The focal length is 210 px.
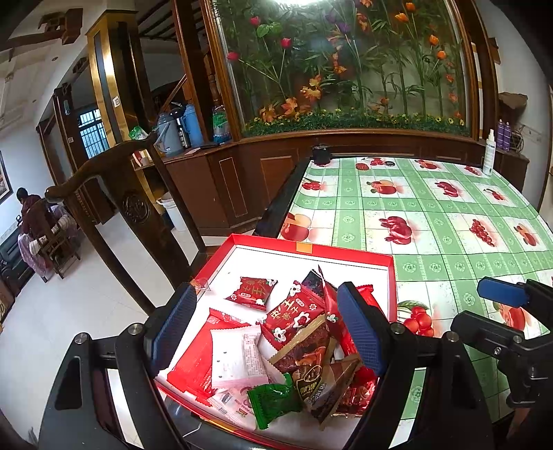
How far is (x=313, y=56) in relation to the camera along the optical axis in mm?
987

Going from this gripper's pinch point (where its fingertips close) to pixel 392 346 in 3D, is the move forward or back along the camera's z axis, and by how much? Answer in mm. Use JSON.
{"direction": "back", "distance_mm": 70}

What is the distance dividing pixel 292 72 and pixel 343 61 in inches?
13.30

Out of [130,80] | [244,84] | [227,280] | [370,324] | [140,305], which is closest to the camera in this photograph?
[370,324]

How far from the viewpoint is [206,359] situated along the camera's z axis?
18.7cm

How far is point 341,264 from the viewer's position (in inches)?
11.69

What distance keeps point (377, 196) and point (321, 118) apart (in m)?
1.016

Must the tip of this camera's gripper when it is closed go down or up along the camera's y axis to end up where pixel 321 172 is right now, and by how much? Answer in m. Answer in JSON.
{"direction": "up", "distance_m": 0.199}

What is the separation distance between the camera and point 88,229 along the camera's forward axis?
0.355 m

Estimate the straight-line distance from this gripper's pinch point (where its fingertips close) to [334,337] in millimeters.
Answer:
104

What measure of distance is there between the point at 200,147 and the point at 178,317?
159.2cm

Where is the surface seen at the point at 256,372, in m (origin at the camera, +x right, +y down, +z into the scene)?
(-0.009, 0.133, 0.163)

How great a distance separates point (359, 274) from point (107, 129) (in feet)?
7.701

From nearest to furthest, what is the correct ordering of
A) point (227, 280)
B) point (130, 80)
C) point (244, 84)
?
point (227, 280) → point (244, 84) → point (130, 80)

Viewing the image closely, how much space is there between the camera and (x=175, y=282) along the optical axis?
60.7cm

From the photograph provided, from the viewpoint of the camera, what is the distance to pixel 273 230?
39.4 cm

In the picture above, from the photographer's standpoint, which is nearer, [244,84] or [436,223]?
[436,223]

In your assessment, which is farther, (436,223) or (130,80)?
(130,80)

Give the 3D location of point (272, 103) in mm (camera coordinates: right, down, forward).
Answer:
(44, -823, 1258)

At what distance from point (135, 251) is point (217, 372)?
210.7cm

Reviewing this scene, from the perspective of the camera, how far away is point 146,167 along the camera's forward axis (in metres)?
1.592

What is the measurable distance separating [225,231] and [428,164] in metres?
1.472

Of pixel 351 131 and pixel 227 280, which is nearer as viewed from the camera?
pixel 227 280

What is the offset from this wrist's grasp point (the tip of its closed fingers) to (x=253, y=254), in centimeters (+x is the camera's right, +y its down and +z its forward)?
(-2.0, 1.0, 21.2)

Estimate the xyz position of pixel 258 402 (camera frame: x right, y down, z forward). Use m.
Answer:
(-0.007, 0.140, 0.129)

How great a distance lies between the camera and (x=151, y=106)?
1.638m

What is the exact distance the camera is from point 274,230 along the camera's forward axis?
393 mm
